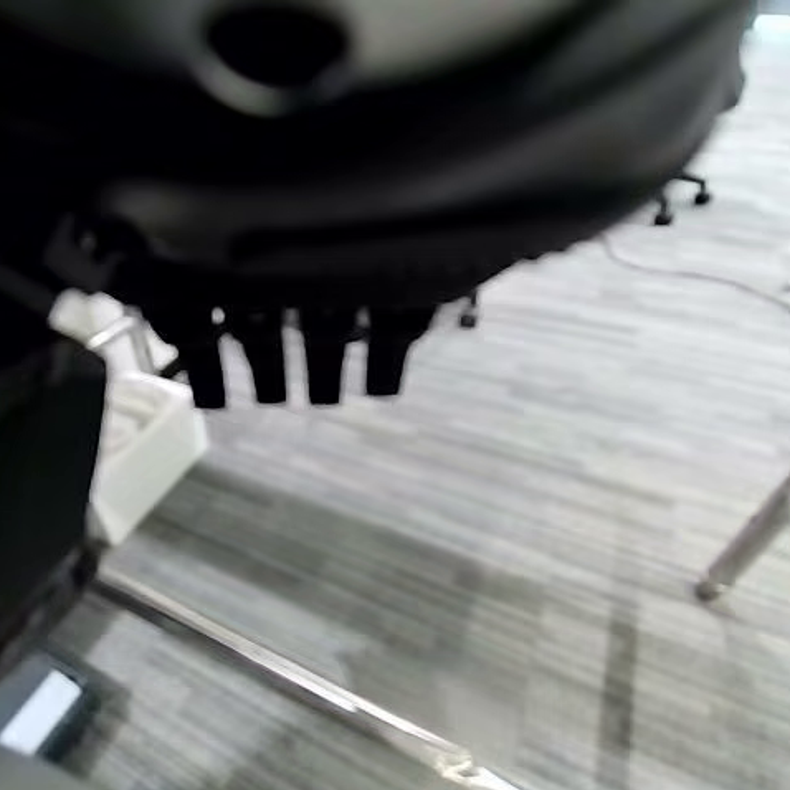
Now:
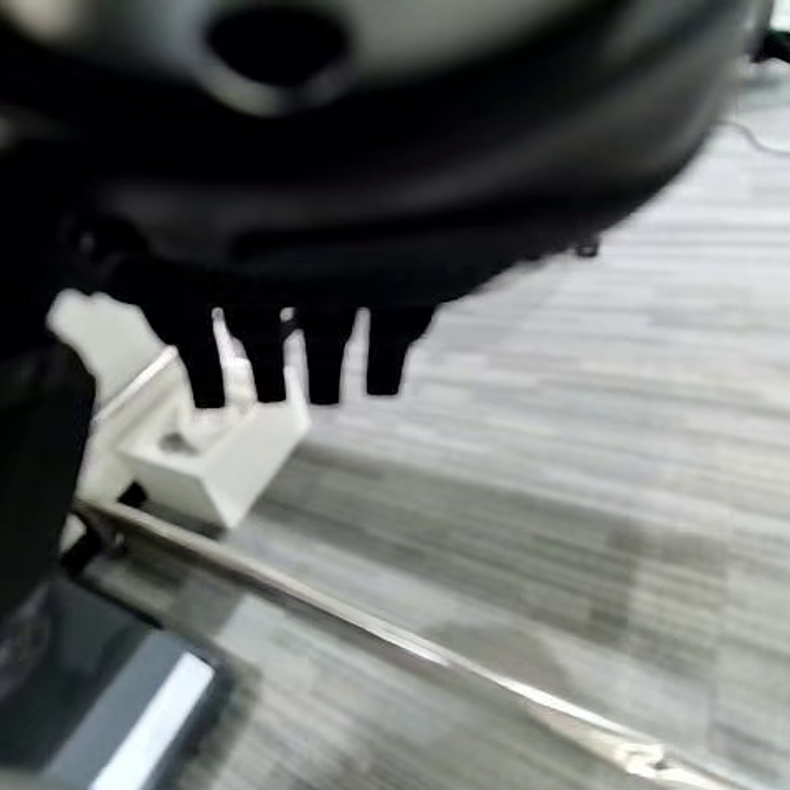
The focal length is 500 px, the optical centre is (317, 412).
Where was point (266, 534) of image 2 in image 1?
[152, 553]
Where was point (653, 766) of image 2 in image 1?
[463, 773]
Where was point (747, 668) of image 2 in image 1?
[549, 692]
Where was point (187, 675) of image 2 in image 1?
[52, 693]
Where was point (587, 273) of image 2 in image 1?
[465, 341]
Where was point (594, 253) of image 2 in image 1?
[472, 325]
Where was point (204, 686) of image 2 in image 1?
[68, 705]
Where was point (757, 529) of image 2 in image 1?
[568, 576]
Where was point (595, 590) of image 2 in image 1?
[439, 621]
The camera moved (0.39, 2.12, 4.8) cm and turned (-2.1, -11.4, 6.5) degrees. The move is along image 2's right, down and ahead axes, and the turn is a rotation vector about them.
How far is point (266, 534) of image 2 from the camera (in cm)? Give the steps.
Match in image 1: (152, 553)
Lens distortion: small
Corrected for the turn = (152, 553) rotated by (2.1, 11.4, -6.5) degrees = (273, 539)
Disparity in x = 273 − 266 = 7 px, too small to triangulate
Depth ≈ 75.4 cm
